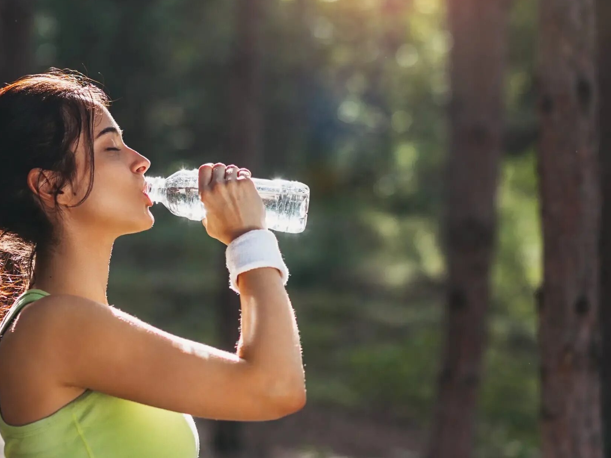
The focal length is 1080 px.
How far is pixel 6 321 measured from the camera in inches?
91.5

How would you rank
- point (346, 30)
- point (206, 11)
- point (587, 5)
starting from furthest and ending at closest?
point (346, 30)
point (206, 11)
point (587, 5)

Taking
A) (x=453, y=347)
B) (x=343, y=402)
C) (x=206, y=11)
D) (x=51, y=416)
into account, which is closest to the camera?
(x=51, y=416)

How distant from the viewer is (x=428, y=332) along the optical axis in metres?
18.3

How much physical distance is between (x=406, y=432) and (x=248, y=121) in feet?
16.2

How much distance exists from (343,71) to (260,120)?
2146 cm

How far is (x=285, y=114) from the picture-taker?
94.6 ft

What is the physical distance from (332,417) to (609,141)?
7.01 meters

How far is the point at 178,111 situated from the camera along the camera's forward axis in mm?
26777

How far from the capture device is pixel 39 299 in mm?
2221

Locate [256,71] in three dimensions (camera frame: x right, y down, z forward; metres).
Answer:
(-0.52, -1.65, 11.34)

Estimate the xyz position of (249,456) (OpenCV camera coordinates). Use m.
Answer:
(-0.59, 2.41, 11.35)

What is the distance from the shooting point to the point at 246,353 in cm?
220

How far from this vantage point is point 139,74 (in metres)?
26.4

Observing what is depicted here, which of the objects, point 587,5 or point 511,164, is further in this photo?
point 511,164

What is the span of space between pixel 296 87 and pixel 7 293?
26922 millimetres

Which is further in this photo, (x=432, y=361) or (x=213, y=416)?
(x=432, y=361)

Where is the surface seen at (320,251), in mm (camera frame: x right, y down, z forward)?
(318, 464, 22636)

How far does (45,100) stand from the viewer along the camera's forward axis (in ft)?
7.75

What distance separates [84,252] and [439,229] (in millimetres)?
20823

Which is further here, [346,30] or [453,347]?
[346,30]

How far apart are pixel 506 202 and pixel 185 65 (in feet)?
28.0

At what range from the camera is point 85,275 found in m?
2.42
